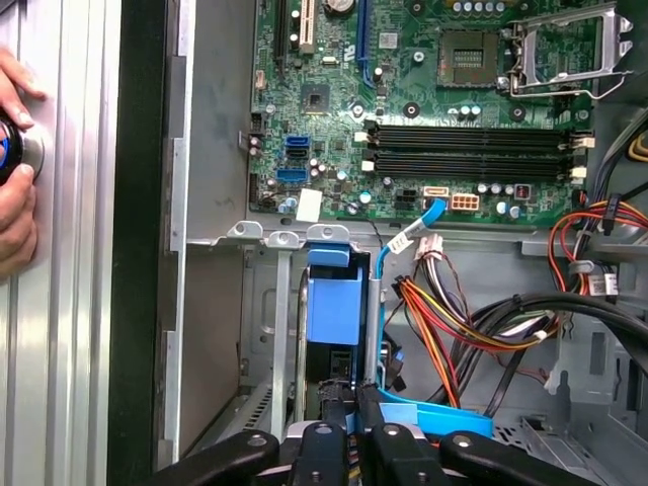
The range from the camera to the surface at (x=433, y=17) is 12 inches.
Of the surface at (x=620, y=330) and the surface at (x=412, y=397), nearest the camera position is the surface at (x=620, y=330).
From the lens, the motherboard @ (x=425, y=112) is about 12 inches away.
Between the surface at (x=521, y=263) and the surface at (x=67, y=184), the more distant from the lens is the surface at (x=67, y=184).
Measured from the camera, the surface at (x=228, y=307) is 12 inches away.
